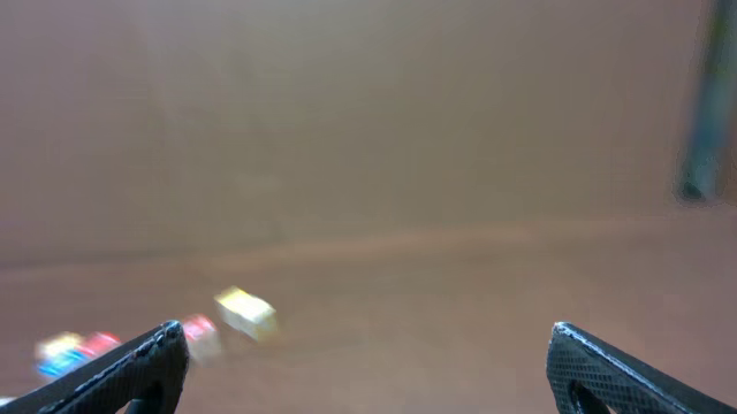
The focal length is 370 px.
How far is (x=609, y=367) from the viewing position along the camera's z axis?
0.234 feet

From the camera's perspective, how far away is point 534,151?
59.9 centimetres

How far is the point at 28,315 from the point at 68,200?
21.3cm

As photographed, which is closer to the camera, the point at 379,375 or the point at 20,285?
the point at 379,375

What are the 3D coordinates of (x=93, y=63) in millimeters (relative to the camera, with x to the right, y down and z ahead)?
(-409, -213, 557)

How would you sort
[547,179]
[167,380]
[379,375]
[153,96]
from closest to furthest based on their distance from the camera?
1. [167,380]
2. [379,375]
3. [153,96]
4. [547,179]

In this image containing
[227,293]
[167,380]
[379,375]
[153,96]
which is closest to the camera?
[167,380]

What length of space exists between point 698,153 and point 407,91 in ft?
1.617

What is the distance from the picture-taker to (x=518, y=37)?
1.772ft

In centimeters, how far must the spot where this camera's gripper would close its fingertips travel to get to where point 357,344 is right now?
32.1

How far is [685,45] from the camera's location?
547mm

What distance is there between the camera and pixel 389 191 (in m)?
0.622

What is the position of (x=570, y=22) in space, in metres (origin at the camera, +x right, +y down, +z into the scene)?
(0.296, -0.264, 0.534)

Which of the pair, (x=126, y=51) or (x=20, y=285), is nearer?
(x=126, y=51)

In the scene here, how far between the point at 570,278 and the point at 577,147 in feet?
0.798

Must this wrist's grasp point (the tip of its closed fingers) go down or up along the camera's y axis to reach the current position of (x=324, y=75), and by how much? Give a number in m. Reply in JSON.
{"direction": "up", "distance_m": 0.229}

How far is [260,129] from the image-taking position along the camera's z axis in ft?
1.933

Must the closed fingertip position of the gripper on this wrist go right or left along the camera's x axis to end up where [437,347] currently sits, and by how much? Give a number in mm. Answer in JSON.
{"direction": "right", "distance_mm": 73}

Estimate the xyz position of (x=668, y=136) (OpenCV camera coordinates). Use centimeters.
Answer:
(48.6, -11.1, 59.3)

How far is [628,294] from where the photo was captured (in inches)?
16.70

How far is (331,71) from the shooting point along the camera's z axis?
55.7 cm

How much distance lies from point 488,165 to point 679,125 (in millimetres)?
306

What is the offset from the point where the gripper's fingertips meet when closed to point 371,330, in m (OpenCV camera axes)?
(0.007, 0.104, 0.318)

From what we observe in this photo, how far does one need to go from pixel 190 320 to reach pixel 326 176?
0.944ft

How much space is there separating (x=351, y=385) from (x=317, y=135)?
0.376m

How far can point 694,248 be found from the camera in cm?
49.8

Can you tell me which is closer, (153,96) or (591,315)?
(591,315)
